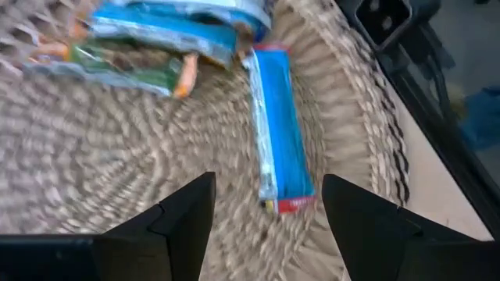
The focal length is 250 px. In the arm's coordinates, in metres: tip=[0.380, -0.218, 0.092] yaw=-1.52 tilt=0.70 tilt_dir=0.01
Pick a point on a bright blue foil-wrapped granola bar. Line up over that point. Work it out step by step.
Bright blue foil-wrapped granola bar: at (285, 179)
Going straight down, the gripper lands at: (263, 205)
Error right in the image ≈ 0.015 m
Error up in the image ≈ 0.016 m
Image right, in the arm's axes = (cos(yaw), sin(yaw)) = (cos(-1.52), sin(-1.52)) = (0.051, -0.999)
Image up, in the arm's axes = (-sin(yaw), cos(yaw)) = (0.999, 0.051)
Move = error right · image right + error up · image up = 0.015 · (0.051, -0.999) + 0.016 · (0.999, 0.051) = (0.017, -0.014) m
Target = tip + move = (0.380, -0.218) + (0.017, -0.014) = (0.397, -0.232) m
Distance to move = √(0.017² + (-0.014)²) = 0.022 m
Lined up to begin with (within 0.02 m)? 0.022 ≥ 0.02, so no
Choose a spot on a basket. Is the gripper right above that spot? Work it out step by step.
Basket: at (106, 145)
Going straight down, the gripper lands at: (263, 205)
Error right in the image ≈ -0.117 m
Error up in the image ≈ 0.043 m
Image right, in the arm's axes = (cos(yaw), sin(yaw)) = (cos(-1.52), sin(-1.52)) = (0.051, -0.999)
Image up, in the arm's axes = (-sin(yaw), cos(yaw)) = (0.999, 0.051)
Move = error right · image right + error up · image up = -0.117 · (0.051, -0.999) + 0.043 · (0.999, 0.051) = (0.037, 0.119) m
Target = tip + move = (0.380, -0.218) + (0.037, 0.119) = (0.417, -0.099) m
Distance to move = √(0.037² + 0.119²) = 0.125 m
Lined up (within 0.02 m)? 0.125 ≥ 0.02, so no
